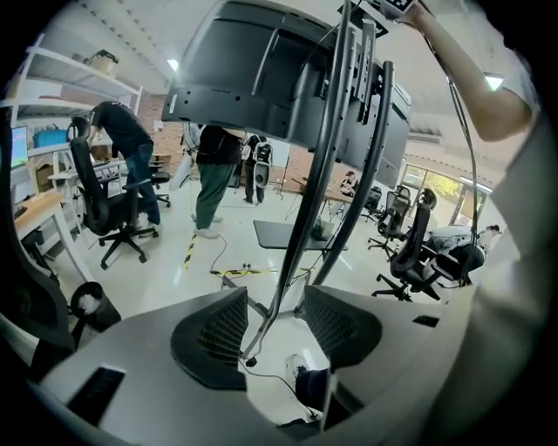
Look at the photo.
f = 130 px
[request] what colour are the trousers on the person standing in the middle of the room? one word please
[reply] green
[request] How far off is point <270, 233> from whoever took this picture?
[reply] about 22.7 in
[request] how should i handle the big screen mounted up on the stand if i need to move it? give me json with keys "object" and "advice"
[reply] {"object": "large screen on a stand", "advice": "clear any cables first, hold it by the frame or stand rather than pressing on the panel, and move it slowly so it doesn't tip"}
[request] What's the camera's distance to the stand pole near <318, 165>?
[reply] about 14.0 in
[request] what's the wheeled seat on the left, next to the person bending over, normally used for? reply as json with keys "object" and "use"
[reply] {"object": "office chair", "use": "sitting at a desk while working"}
